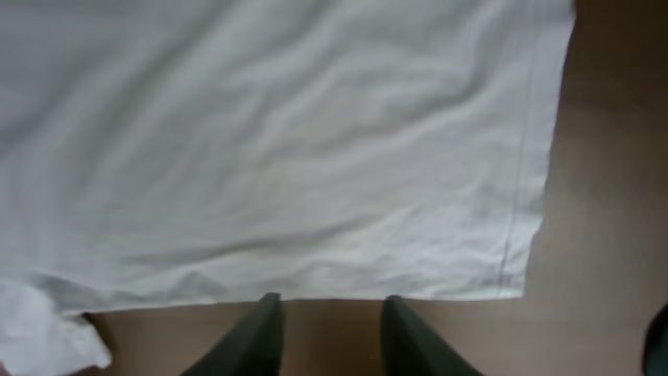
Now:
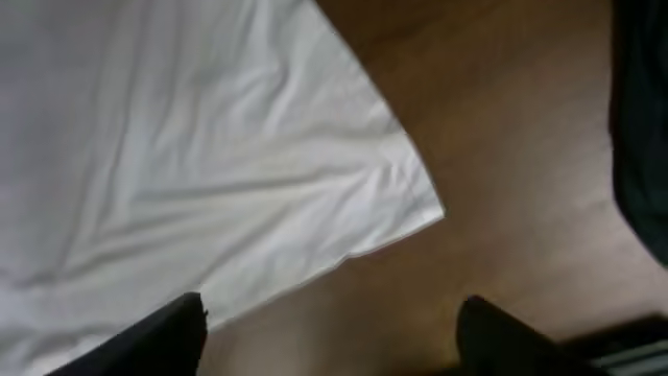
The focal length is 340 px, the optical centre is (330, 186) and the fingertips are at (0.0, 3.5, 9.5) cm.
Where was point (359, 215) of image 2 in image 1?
[434, 265]
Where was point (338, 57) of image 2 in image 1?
[540, 108]
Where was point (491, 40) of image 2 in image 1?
out of view
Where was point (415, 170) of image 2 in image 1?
[521, 251]
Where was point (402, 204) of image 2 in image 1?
[485, 273]
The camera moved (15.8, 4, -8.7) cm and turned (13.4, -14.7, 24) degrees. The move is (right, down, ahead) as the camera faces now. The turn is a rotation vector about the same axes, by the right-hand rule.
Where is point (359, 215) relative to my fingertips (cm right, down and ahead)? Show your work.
Match in image 1: (434, 265)
Lens distortion: small
With the camera's turn undone = (434, 265) rotated by (-13.4, 14.7, -24) degrees = (599, 288)
Disparity in x = 599 - 359 = 240 px
Pixels from centre = 599 - 330 = 269 px
Depth = (focal length × move right - pixels from centre × move ahead) / disparity = (340 × 15.8 - 269 × (-8.7)) / 240 = (5372 - (-2340.3)) / 240 = 7712.3 / 240 = 32.1 cm
Right of the camera = (x - centre x) × depth / focal length = (359 - 330) × 32.1 / 340 = 2.7 cm
Down from the camera = (y - centre y) × depth / focal length = (215 - 186) × 32.1 / 340 = 2.7 cm
From the fingertips = (right, down, depth) - fingertips = (2.7, 2.7, 32.1) - (0.0, 3.5, 9.5) = (2.7, -0.8, 22.6) cm
Between the fingers? no
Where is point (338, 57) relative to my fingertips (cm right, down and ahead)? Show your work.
Match in image 1: (540, 108)
Lens distortion: small
With the camera's turn undone = (540, 108) rotated by (-13.4, 14.7, -24) degrees = (620, 71)
Disparity in x = 620 - 338 = 282 px
Pixels from centre = 620 - 330 = 290 px
Depth = (focal length × move right - pixels from centre × move ahead) / disparity = (340 × 15.8 - 290 × (-8.7)) / 282 = (5372 - (-2523)) / 282 = 7895 / 282 = 28.0 cm
Right of the camera = (x - centre x) × depth / focal length = (338 - 330) × 28.0 / 340 = 0.7 cm
Down from the camera = (y - centre y) × depth / focal length = (57 - 186) × 28.0 / 340 = -10.6 cm
From the fingertips = (right, down, depth) - fingertips = (0.7, -10.6, 28.0) - (0.0, 3.5, 9.5) = (0.7, -14.1, 18.5) cm
Between the fingers? no
